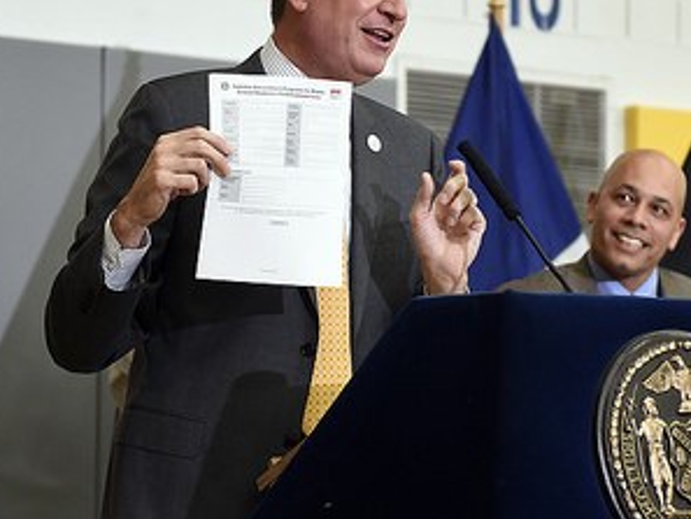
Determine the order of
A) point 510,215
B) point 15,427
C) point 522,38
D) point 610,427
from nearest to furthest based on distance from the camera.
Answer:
point 610,427 < point 510,215 < point 15,427 < point 522,38

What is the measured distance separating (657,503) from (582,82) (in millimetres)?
4536

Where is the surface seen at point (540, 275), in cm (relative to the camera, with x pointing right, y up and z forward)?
(47, -4, 456)

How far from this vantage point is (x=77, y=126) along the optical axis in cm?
545

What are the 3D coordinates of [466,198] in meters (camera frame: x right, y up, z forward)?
(0.15, 0.08, 2.45)

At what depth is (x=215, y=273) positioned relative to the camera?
2374 mm

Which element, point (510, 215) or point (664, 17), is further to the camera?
point (664, 17)

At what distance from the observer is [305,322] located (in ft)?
8.31

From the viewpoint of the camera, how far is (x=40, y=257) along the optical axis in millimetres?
5367

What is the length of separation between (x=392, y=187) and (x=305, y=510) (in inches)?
27.4

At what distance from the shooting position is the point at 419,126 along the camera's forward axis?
2790 millimetres

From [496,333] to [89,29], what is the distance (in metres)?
3.81

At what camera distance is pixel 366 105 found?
2.72 meters

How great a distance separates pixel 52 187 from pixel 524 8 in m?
1.77

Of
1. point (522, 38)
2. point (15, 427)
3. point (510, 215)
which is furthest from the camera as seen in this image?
point (522, 38)

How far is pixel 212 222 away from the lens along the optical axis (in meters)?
2.38

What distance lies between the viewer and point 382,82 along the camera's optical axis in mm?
6006

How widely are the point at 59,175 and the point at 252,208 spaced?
123 inches

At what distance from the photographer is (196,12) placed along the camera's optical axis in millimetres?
5712

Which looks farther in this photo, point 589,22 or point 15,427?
point 589,22

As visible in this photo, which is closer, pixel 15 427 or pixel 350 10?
pixel 350 10

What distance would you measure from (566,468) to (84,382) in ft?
11.9

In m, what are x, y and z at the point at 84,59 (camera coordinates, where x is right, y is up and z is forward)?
(-0.74, 0.57, 5.48)
